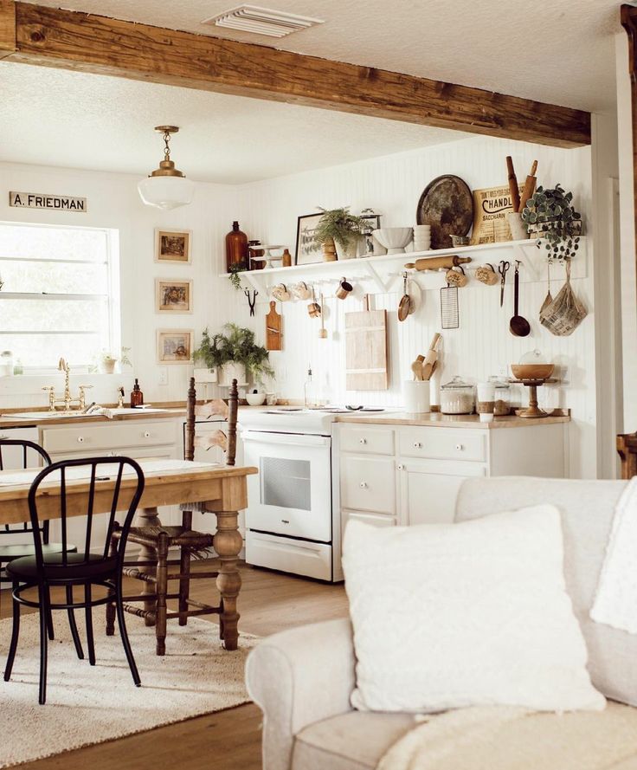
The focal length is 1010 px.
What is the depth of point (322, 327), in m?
6.486
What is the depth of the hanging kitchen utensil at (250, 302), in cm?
698.0
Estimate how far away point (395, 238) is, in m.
5.895
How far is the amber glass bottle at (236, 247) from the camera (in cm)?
693.0
